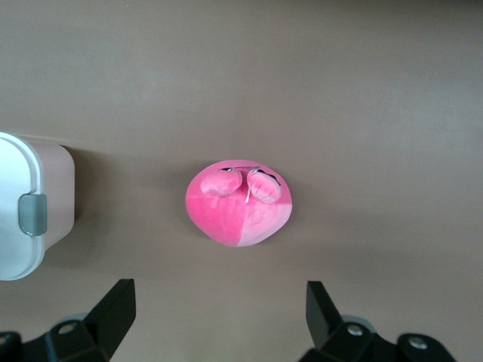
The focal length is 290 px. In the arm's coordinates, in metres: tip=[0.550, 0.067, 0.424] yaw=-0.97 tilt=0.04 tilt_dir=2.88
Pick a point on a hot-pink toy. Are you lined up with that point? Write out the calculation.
Hot-pink toy: pixel (238, 200)
Spot straight below the gripper: (239, 196)
Error right in the image ≈ 0.000 m
Error up in the image ≈ -0.006 m
Image right, in the arm's axes = (cos(yaw), sin(yaw)) = (cos(-0.97), sin(-0.97)) = (0.565, -0.825)
Image up, in the arm's axes = (-sin(yaw), cos(yaw)) = (0.825, 0.565)
Move = error right · image right + error up · image up = 0.000 · (0.565, -0.825) + (-0.006) · (0.825, 0.565) = (-0.005, -0.003) m
Goal = tip + move = (0.550, 0.067) + (-0.005, -0.003) = (0.545, 0.064) m
Distance to move = √((-0.005)² + (-0.003)²) = 0.006 m
Lined up (within 0.02 m)? 0.006 < 0.02, so yes
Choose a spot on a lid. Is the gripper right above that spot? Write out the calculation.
Lid: pixel (23, 199)
Spot straight below the gripper: (239, 196)
Error right in the image ≈ -0.323 m
Error up in the image ≈ 0.002 m
Image right, in the arm's axes = (cos(yaw), sin(yaw)) = (cos(-0.97), sin(-0.97)) = (0.565, -0.825)
Image up, in the arm's axes = (-sin(yaw), cos(yaw)) = (0.825, 0.565)
Move = error right · image right + error up · image up = -0.323 · (0.565, -0.825) + 0.002 · (0.825, 0.565) = (-0.181, 0.268) m
Goal = tip + move = (0.550, 0.067) + (-0.181, 0.268) = (0.369, 0.335) m
Distance to move = √((-0.181)² + 0.268²) = 0.323 m
Lined up (within 0.02 m)? 0.323 ≥ 0.02, so no
